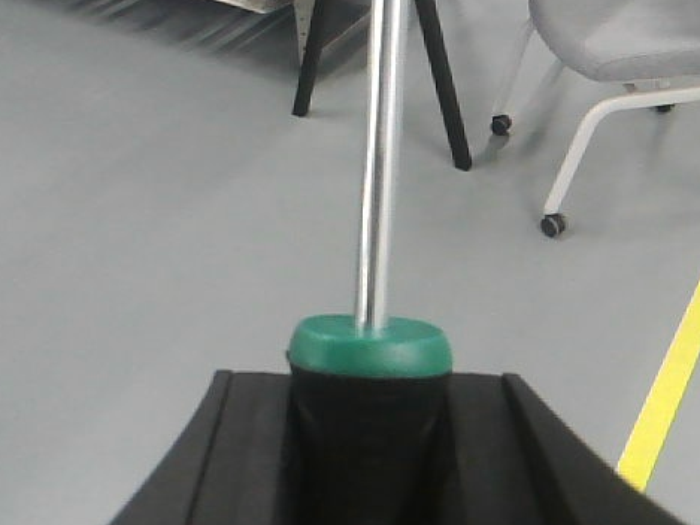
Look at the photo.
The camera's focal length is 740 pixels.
point column 287, row 73 range from camera (m) = 2.36
true distance point column 491, row 288 to point column 447, row 278 (m) = 0.10
camera depth of point column 594, row 303 (m) = 1.59
camera-to-point column 196, row 310 distance (m) = 1.62
measured distance point column 196, row 310 to point column 387, row 66 (m) = 1.53
point column 211, row 513 or point column 447, row 278 in front = point column 211, row 513
